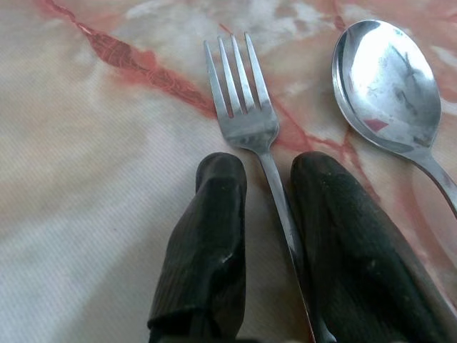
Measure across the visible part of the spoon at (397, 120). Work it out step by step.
Real size ≈ 3.4 cm
Endpoints: (354, 129), (441, 112)
Size in pixels = √((441 - 354)² + (129 - 112)²) = 89 px
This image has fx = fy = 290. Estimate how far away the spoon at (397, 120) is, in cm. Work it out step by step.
Depth = focal length · real size / size in pixels = 290 · 3.4 / 89 = 11.1 cm
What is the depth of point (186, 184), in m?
0.109
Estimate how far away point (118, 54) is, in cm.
14.8
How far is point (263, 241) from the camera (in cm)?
9.3
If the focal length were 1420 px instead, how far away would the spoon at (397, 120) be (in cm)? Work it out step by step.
Depth = focal length · real size / size in pixels = 1420 · 3.4 / 89 = 54.2 cm
